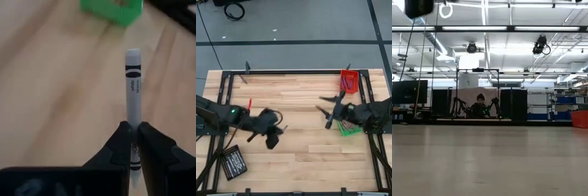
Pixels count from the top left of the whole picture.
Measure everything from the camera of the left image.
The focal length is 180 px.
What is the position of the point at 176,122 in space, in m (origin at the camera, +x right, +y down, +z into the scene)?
(0.184, 0.058, 0.393)

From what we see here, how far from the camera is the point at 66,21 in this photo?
409 millimetres

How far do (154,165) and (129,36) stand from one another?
0.43 m

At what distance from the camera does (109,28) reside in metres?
0.44

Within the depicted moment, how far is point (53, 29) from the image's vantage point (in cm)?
39.1

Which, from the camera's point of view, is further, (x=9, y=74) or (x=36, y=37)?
(x=36, y=37)

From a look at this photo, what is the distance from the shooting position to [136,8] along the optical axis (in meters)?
0.42

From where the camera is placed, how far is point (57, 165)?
29.5cm

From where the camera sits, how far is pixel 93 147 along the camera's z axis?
1.055 ft

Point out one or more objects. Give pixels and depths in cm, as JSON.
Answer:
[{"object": "wooden table", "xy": [26, 93], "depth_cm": 32.6}, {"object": "green tray", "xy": [110, 8], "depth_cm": 40.8}]

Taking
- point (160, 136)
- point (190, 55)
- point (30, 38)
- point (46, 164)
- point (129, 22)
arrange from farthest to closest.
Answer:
point (190, 55), point (129, 22), point (30, 38), point (46, 164), point (160, 136)

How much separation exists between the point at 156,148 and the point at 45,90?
0.30 m

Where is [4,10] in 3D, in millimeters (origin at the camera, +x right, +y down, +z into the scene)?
(-184, -174, 375)

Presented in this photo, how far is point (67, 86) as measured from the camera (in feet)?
1.15

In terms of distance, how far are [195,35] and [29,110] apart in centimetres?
53.4

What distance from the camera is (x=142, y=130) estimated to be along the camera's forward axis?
0.09 metres

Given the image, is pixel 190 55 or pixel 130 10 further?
pixel 190 55

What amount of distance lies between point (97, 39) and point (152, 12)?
0.748ft
